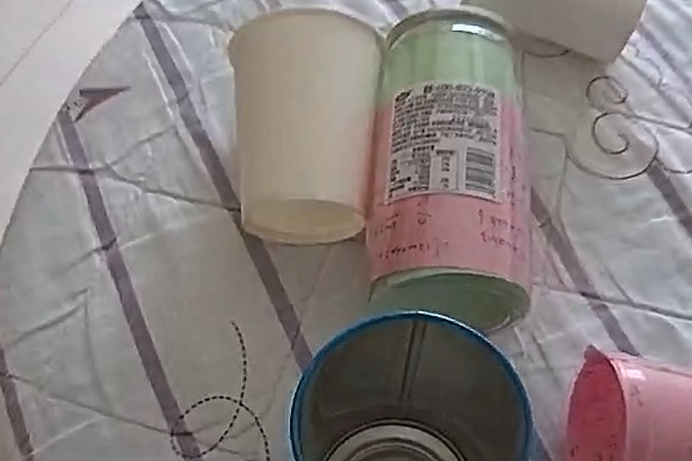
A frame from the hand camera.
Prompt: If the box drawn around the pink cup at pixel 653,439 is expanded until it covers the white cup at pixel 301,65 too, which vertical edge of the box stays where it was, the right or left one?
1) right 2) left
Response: 1)

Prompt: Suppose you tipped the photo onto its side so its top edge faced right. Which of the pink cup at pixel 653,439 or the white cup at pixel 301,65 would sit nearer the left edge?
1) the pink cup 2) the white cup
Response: 1)

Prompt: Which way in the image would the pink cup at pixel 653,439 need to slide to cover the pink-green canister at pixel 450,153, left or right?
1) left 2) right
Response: 1)

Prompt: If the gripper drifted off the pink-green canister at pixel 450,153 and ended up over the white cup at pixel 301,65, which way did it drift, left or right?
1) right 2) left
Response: 2)

